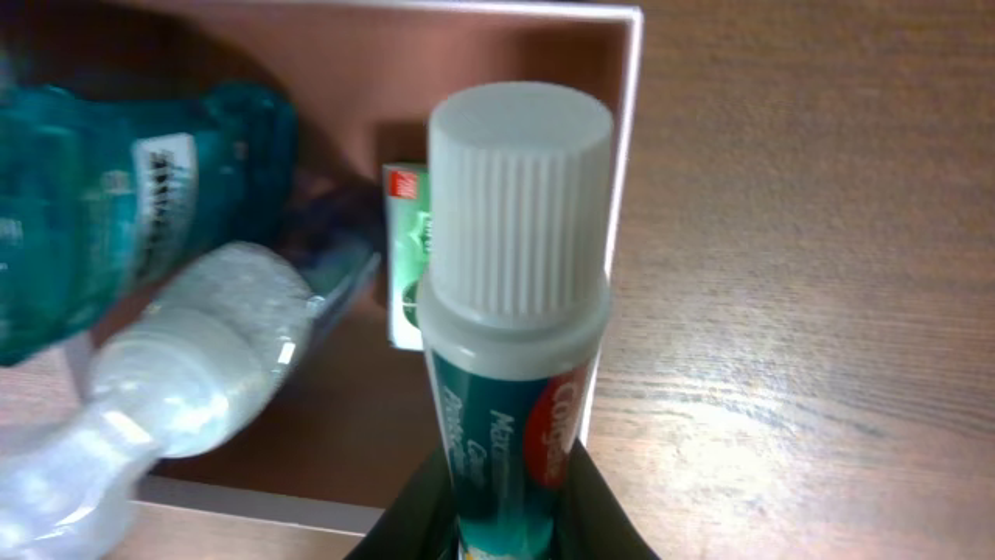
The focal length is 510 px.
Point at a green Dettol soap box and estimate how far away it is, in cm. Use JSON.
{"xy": [406, 176], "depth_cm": 21.1}
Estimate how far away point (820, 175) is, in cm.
21.9
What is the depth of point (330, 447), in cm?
24.8
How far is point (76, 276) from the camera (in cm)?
13.5
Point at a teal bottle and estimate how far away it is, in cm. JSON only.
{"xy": [143, 181], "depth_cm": 14.9}
